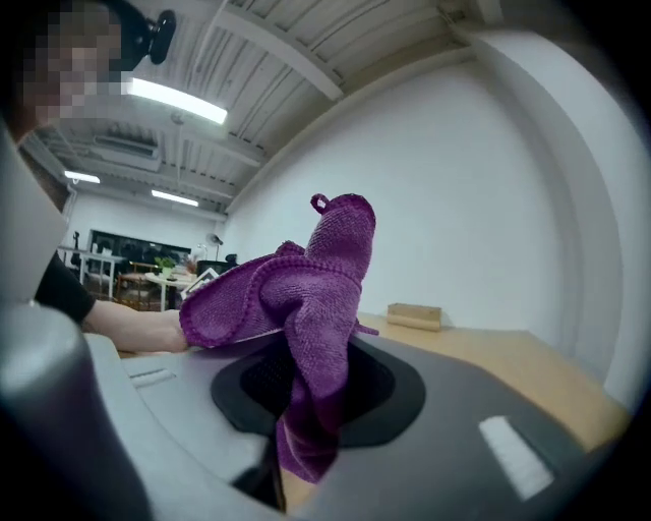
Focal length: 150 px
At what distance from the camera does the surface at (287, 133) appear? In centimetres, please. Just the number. 172
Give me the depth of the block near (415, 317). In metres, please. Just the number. 0.53
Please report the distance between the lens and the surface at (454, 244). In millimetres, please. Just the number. 566
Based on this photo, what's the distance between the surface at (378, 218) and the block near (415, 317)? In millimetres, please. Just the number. 558
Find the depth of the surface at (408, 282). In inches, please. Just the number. 27
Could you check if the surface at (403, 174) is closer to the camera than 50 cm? no
